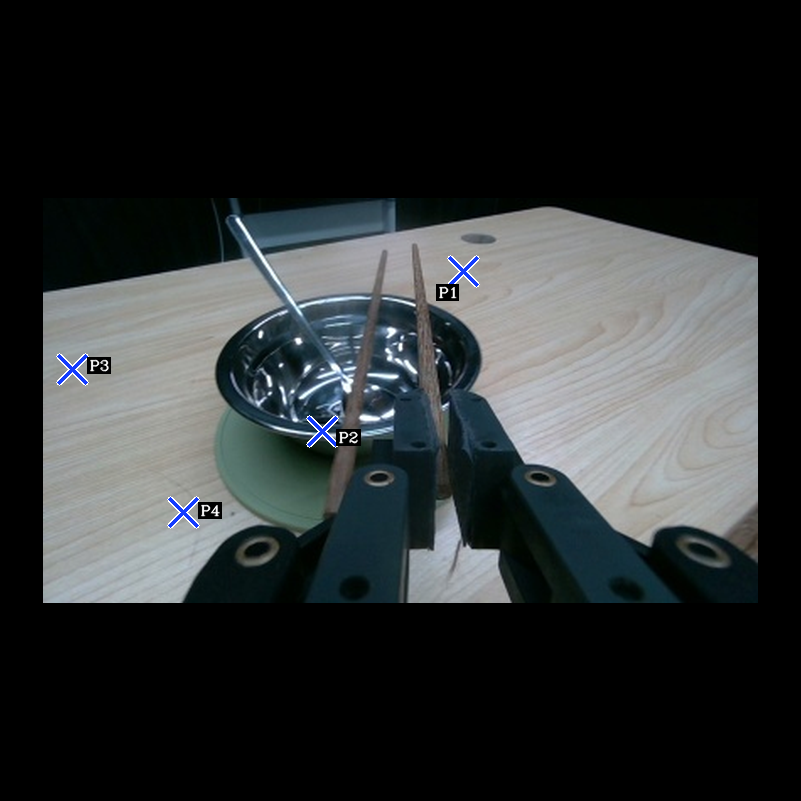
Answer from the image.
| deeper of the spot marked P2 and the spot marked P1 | spot marked P1 |
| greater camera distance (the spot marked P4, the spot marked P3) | spot marked P3 |
